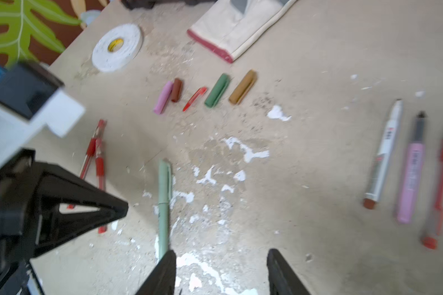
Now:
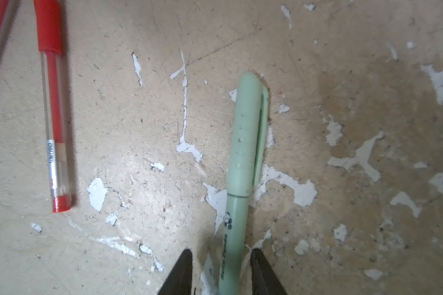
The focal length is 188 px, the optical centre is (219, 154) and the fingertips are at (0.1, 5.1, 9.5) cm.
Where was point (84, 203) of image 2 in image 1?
[109, 228]
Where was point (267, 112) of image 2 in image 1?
[171, 171]
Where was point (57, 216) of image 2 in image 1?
[99, 238]
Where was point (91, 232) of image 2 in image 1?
[112, 240]
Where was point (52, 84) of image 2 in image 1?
[100, 186]
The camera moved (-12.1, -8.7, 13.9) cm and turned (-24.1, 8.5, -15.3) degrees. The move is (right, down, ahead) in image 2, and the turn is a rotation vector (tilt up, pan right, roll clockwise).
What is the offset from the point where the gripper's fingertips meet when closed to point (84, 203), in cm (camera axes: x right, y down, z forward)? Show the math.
Match in image 1: (109, 228)
Lens distortion: small, but non-square pixels can throw off triangulation
Estimated depth ≈ 11.0 cm
Right of the camera ≈ -7.9 cm
Down from the camera ≈ 2.7 cm
From the fingertips = (right, down, depth) − fingertips = (-7.9, 2.7, 11.0) − (0.1, 5.1, 9.5) = (-8.0, -2.4, 1.5) cm
If I closed now, would that point be between the fingertips? no
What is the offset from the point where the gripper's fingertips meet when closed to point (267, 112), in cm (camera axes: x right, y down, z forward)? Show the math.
Match in image 1: (171, 171)
Lens distortion: small
With the camera's turn undone = (171, 171) rotated by (24.1, -8.5, 15.3) degrees = (143, 69)
Parallax in x = 143 − 267 = -124 px
Pixels from centre = 143 − 219 = -76 px
Depth = (focal length × move right − pixels from centre × move ahead) / parallax = (188 × (-12.1) − (-76) × 13.9) / (-124) = (-2274.8 − (-1056.4)) / (-124) = -1218.4 / (-124) = 9.8 cm
Right of the camera ≈ 2.5 cm
Down from the camera ≈ -2.0 cm
From the fingertips = (right, down, depth) − fingertips = (2.5, -2.0, 9.8) − (0.1, 5.1, 9.5) = (2.4, -7.1, 0.3) cm
If I closed now, would that point be between the fingertips? no
